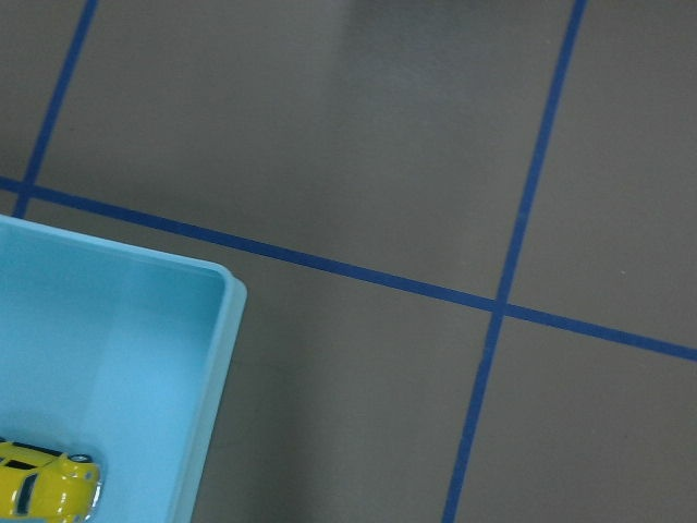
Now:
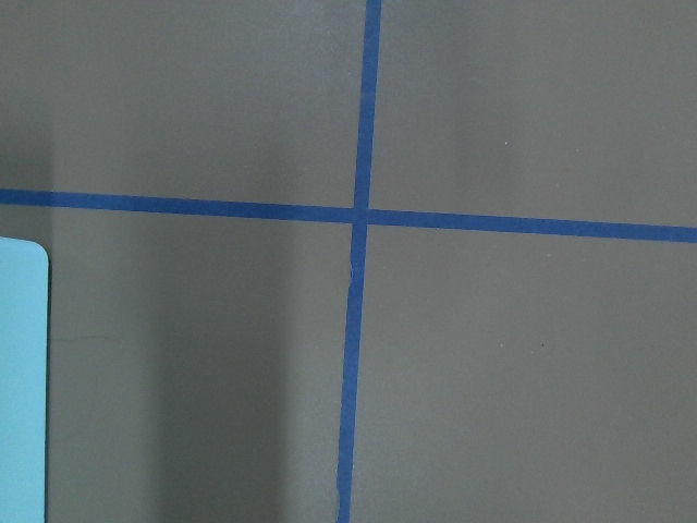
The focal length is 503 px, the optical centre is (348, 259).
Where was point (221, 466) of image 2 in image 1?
[350, 492]
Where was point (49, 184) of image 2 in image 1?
[259, 236]
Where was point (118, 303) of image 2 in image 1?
[294, 341]
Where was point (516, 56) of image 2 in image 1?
[640, 207]
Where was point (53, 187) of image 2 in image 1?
[261, 239]
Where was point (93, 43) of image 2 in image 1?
[317, 133]
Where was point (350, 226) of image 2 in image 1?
[490, 313]
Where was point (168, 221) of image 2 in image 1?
[347, 283]
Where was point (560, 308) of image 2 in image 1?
[643, 410]
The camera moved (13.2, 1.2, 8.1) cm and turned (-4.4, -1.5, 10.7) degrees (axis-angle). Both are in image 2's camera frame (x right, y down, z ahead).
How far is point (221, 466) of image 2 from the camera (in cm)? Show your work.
Same point in image 1: (350, 492)
Lens distortion: small
Corrected for the turn = (350, 492) rotated by (4.4, 1.5, -10.7) degrees = (401, 442)
Shift in x = 401 − 221 = 180 px
Pixels from centre = 401 − 348 = 53 px
Depth = (focal length × move right − pixels from centre × move ahead) / shift = (503 × 13.2 − 53 × 8.1) / 180 = (6639.6 − 429.3) / 180 = 6210.3 / 180 = 34.5 cm
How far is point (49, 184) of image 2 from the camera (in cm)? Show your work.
Same point in image 1: (259, 236)
Lens distortion: small
Corrected for the turn = (259, 236) rotated by (4.4, 1.5, -10.7) degrees = (266, 213)
Shift in x = 266 − 49 = 217 px
Pixels from centre = 266 − 348 = -82 px
Depth = (focal length × move right − pixels from centre × move ahead) / shift = (503 × 13.2 − (-82) × 8.1) / 217 = (6639.6 − (-664.2)) / 217 = 7303.8 / 217 = 33.7 cm
